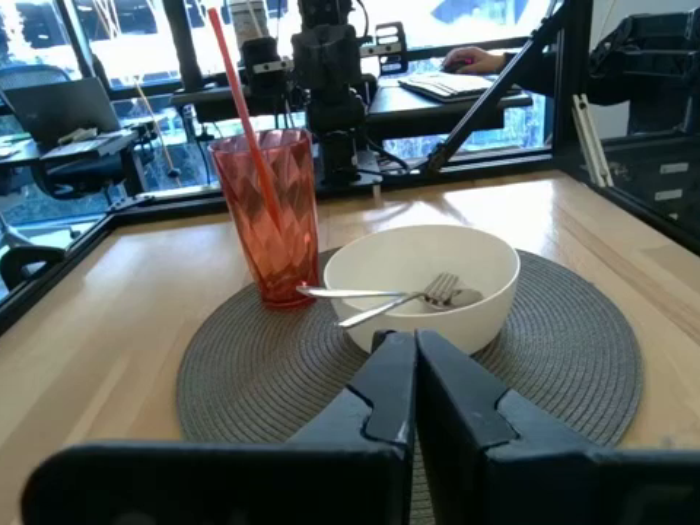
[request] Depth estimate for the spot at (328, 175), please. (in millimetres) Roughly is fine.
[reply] approx. 743 mm
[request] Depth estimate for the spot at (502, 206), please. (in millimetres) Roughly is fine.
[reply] approx. 643 mm
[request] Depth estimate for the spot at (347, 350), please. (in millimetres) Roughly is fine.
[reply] approx. 387 mm
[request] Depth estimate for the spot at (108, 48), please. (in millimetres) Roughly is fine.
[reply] approx. 2837 mm
